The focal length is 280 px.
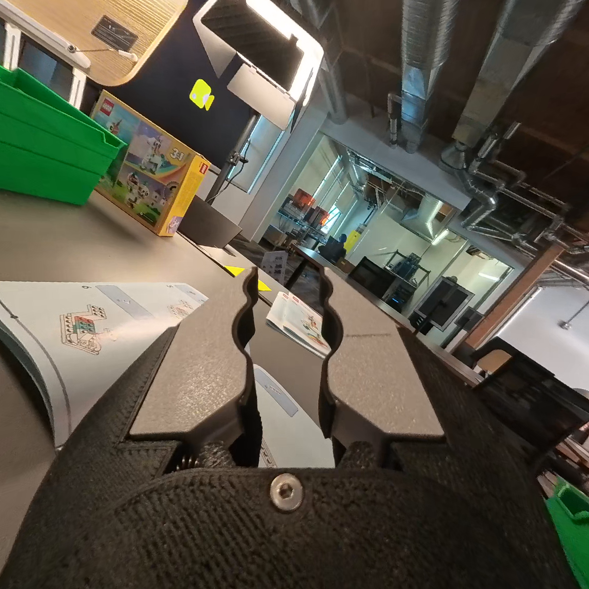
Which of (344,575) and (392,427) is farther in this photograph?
(392,427)

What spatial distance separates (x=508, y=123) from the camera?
329.6 cm

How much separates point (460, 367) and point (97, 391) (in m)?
2.631

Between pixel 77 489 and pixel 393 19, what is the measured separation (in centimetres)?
430.5

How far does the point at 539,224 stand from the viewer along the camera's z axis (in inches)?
174.51

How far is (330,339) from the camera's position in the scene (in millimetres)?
107

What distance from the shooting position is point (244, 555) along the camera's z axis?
43 mm

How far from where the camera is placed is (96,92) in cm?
134.9

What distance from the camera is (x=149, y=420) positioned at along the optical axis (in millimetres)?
66

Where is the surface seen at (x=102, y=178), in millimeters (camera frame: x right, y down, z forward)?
(-313, -188, 456)

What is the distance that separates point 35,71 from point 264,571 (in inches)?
128.54

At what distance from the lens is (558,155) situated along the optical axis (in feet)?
11.400

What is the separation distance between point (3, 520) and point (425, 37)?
3.486 meters

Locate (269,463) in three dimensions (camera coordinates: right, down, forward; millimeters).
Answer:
(-18, 115, 192)

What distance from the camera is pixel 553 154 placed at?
3.516 metres

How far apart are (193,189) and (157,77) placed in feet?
5.284

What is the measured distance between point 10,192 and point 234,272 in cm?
30.4

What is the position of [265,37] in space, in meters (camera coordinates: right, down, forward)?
(-0.050, -0.440, 0.487)

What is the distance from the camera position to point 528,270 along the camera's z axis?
4281 mm
